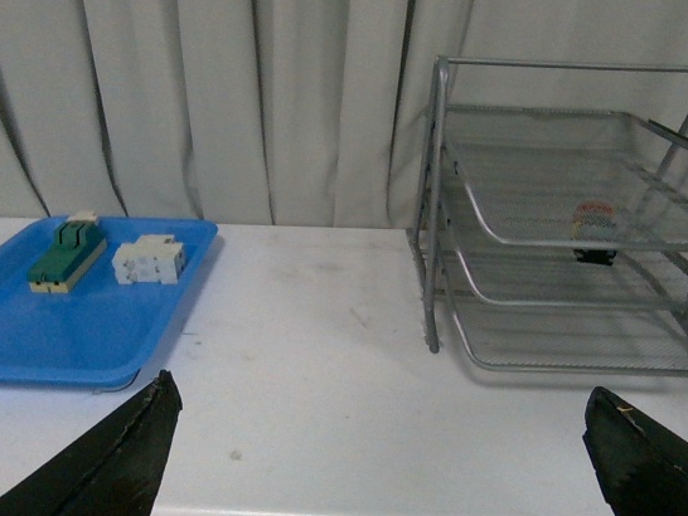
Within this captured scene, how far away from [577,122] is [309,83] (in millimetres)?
352

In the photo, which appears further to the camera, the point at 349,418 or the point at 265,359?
the point at 265,359

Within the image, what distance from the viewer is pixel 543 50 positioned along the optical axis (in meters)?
0.623

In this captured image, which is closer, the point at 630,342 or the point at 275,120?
the point at 630,342

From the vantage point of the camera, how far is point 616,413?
0.296 ft

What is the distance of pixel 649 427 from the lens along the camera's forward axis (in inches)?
3.35

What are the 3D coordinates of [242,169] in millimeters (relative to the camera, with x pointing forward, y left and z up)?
(694, 140, 122)

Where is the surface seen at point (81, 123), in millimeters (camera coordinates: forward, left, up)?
(658, 348, 178)

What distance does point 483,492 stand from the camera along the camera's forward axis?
0.372 m

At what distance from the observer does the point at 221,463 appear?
15.11 inches

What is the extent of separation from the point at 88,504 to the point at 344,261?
0.607 meters

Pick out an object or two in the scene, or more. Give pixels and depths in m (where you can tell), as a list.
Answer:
- rack (436, 219): 0.534 m
- green-and-cream strip (64, 254): 0.612 m
- white block (149, 259): 0.594 m
- blue tray (52, 331)

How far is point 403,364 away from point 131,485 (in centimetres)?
43.2

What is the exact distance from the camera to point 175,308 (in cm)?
52.3

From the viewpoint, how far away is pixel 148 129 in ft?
2.173

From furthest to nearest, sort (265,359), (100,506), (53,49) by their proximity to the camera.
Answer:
(53,49)
(265,359)
(100,506)

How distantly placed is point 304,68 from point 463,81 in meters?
0.198

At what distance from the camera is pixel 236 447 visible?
1.310 ft
